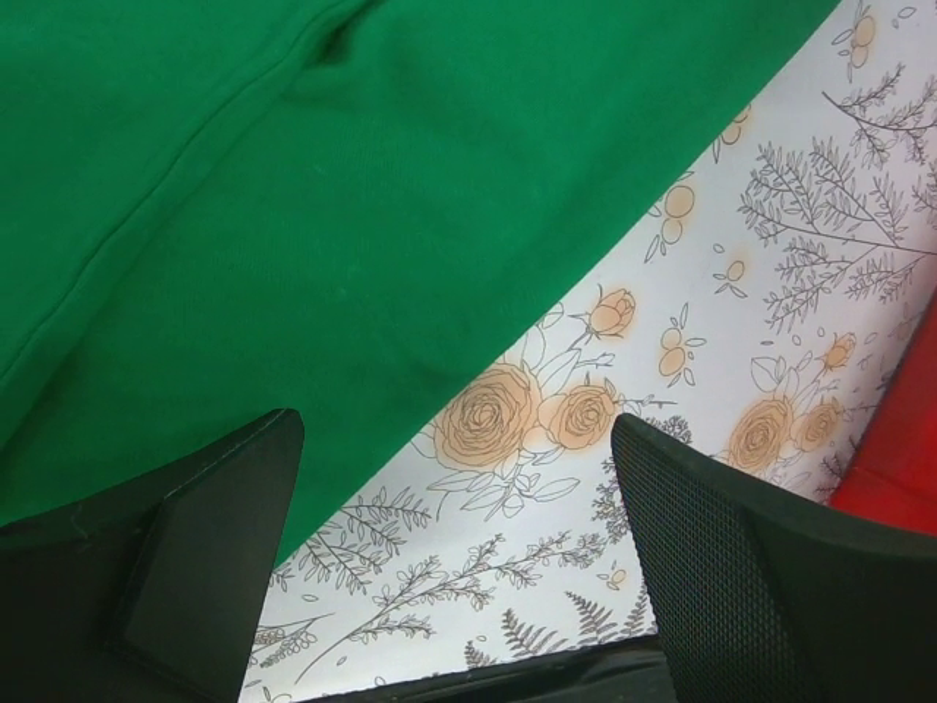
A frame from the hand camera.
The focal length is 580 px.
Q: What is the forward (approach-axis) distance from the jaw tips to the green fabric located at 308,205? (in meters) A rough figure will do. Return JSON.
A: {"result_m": 0.03}
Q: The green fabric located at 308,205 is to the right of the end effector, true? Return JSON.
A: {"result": false}
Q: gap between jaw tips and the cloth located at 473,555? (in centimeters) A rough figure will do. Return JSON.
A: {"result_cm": 8}
